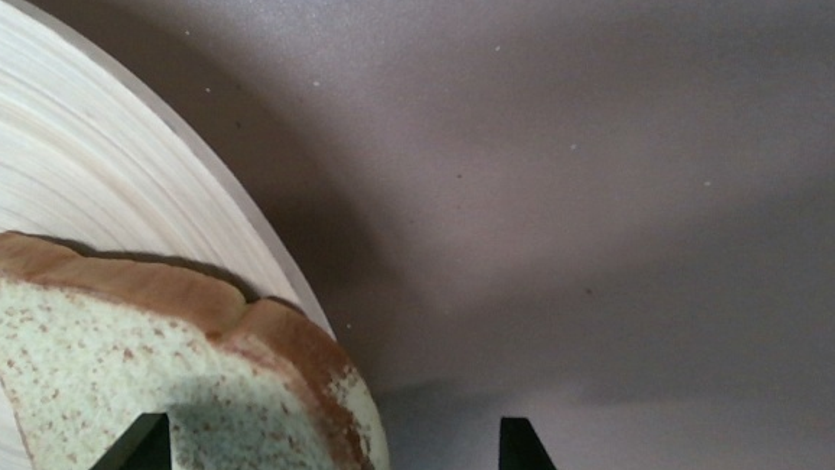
Prompt: Left or right of the gripper: the bread?
Response: left

Prompt: The plate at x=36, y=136 is the target. How far do I shift sideways and vertically to align (millimetres)?
Response: 86 millimetres to the left, 85 millimetres up

